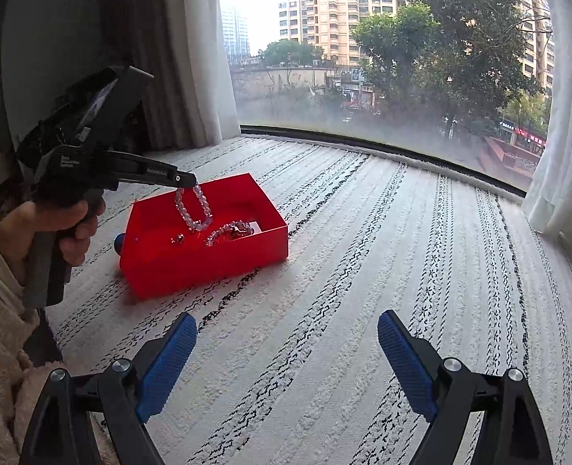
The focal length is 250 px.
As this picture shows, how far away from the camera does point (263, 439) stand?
149 mm

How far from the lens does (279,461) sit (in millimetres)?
133

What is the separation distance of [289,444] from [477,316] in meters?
0.25

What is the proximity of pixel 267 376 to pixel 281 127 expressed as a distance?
75.2cm

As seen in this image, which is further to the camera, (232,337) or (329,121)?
(329,121)

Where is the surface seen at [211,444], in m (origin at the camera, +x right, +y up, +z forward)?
(-0.060, -0.169, 0.143)

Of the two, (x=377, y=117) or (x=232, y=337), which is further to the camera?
(x=377, y=117)

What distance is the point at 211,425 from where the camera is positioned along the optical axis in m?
0.16

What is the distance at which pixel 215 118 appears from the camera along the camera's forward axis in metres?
0.72

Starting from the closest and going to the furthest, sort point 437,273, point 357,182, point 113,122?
point 113,122
point 437,273
point 357,182

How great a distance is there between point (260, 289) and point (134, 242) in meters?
0.19

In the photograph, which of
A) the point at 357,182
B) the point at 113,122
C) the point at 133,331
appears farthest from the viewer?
the point at 357,182

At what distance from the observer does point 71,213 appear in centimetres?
14.0

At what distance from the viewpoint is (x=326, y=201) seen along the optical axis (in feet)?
1.42

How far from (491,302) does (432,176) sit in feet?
1.24

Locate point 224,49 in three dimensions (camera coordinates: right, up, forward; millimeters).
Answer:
(-198, 603, 652)

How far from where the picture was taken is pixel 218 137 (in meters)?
0.75

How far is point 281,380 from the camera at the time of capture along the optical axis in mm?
194

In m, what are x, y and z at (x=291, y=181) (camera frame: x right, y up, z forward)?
(0.011, 0.102, 0.504)

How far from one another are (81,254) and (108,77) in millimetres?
870

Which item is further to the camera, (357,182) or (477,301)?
(357,182)

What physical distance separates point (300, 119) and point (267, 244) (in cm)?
57.8

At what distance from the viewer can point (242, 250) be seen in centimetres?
28.1
